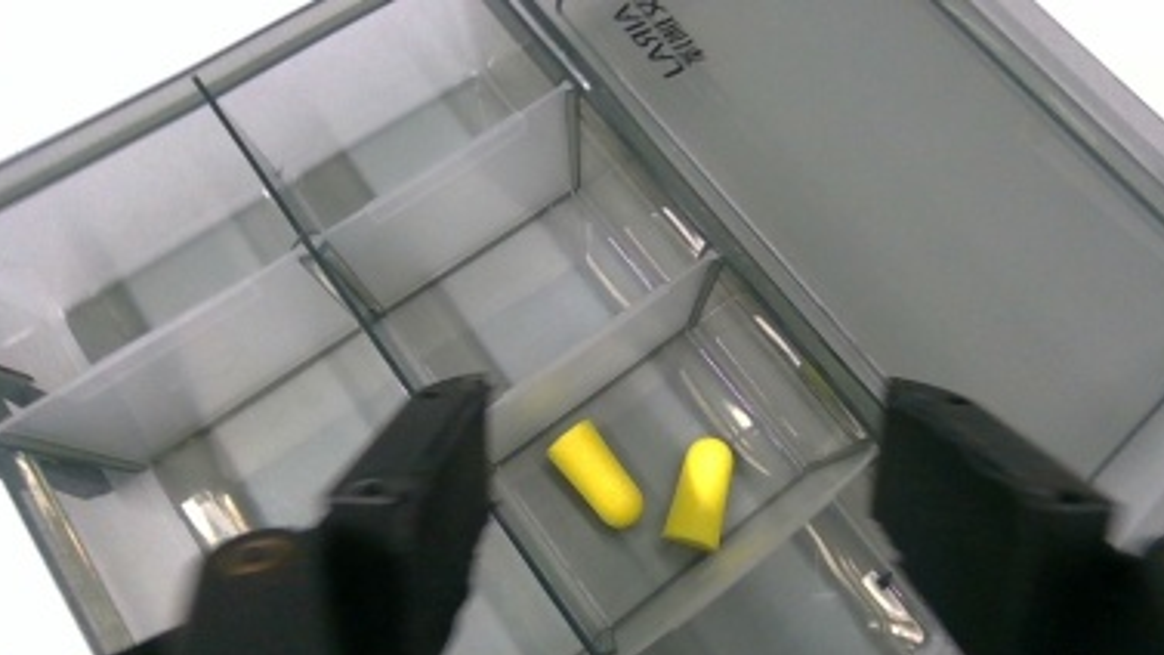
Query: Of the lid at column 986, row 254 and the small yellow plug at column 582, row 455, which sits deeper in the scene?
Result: the lid
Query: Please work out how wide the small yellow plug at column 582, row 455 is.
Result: around 0.4 inches
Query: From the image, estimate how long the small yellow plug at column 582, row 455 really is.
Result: around 1.0 inches
